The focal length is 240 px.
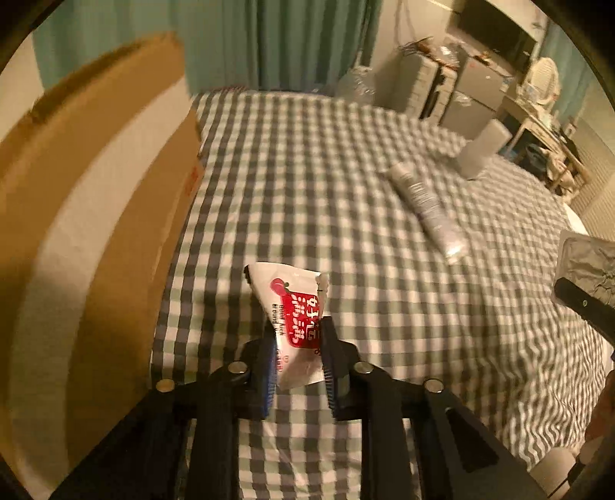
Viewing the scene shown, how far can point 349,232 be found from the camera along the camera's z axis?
0.528 ft

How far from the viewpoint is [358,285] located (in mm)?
144

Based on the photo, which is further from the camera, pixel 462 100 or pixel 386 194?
pixel 462 100

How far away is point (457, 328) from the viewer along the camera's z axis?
13.6 centimetres

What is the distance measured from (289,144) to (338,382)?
0.202 metres

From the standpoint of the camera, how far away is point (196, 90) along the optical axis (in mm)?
929

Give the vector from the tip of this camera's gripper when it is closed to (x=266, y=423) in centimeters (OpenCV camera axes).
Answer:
(-1.6, 5.0, -2.7)

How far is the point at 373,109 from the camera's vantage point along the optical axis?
0.246m

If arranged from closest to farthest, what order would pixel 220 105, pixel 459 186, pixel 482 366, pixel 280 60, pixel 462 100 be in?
pixel 482 366
pixel 459 186
pixel 220 105
pixel 462 100
pixel 280 60

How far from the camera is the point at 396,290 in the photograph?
145 mm

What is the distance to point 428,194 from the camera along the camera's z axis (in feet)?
0.611

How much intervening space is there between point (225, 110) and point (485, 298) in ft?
1.071

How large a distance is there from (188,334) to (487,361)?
209 mm

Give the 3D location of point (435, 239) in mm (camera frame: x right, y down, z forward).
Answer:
(112, -19, 169)

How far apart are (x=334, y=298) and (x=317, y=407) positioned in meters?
0.064

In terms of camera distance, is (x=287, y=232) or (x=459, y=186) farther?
(x=459, y=186)

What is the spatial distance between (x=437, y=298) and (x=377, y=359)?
6.5 cm

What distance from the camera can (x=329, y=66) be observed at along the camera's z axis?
131.2 centimetres

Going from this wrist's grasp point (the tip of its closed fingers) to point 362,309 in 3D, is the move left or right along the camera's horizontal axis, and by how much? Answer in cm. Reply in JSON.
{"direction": "right", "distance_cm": 3.9}

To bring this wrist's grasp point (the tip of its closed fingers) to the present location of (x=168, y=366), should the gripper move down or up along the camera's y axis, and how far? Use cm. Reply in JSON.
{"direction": "down", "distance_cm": 2.6}

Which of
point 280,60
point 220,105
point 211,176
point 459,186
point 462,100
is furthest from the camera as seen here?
point 280,60

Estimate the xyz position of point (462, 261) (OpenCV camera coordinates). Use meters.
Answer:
(0.135, -0.001, 0.161)

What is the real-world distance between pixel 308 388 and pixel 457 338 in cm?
10.9

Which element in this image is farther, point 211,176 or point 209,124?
point 209,124

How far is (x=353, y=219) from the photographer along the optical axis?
167 mm

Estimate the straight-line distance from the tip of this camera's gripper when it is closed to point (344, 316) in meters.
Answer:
0.028

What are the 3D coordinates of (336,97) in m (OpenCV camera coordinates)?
(0.226, -0.973, 1.129)
